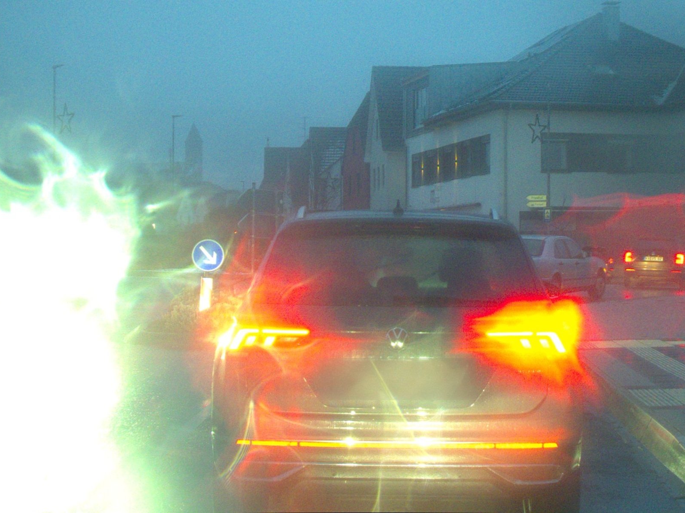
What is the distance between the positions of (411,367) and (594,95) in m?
58.5

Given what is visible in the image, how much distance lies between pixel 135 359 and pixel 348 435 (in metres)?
10.5

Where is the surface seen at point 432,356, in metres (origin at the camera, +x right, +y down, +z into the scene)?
(0.40, 0.44, 6.49)

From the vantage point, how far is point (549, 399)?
6488mm

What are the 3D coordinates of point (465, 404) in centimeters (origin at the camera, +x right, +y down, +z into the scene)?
(54, 65, 647)

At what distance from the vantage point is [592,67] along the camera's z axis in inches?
2622

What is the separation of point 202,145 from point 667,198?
47470 mm

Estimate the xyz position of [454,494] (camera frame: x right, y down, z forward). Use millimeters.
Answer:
(489, 1036, 6413)

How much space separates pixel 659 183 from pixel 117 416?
180ft

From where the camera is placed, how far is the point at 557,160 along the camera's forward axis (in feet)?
208

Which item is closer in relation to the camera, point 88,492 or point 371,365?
point 371,365

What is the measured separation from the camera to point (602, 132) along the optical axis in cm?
6353

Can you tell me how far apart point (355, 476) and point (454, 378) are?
2.04ft

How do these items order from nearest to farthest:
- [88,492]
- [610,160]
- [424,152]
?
1. [88,492]
2. [610,160]
3. [424,152]

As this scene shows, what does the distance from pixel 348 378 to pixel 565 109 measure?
190 feet

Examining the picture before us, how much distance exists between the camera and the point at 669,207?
210 feet

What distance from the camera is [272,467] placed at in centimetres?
648

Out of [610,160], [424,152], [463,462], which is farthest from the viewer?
[424,152]

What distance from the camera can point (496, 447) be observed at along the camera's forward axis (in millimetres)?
6439

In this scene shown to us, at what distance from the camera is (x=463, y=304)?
6.49 meters

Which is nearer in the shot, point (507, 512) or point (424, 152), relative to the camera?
point (507, 512)

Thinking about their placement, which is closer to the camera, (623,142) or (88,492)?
(88,492)

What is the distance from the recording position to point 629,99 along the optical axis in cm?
6347
